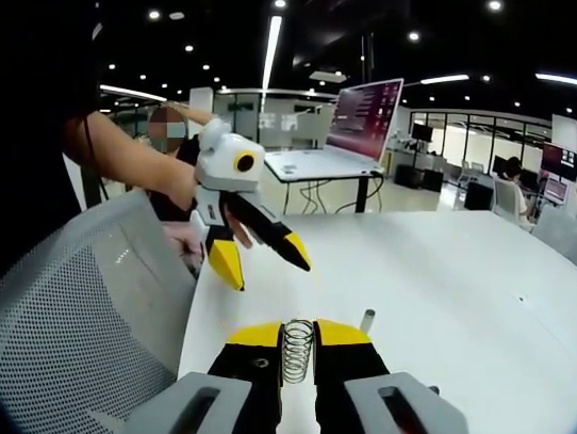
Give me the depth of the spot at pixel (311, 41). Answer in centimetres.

It's about 312.7 cm away.

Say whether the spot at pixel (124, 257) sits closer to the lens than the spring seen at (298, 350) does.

No.

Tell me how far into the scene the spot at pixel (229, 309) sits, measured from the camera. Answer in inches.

It's 11.2 in away.

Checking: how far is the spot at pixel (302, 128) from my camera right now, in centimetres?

I'd say 528.8 cm.

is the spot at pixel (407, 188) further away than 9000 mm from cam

No.

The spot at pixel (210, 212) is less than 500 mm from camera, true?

Yes.

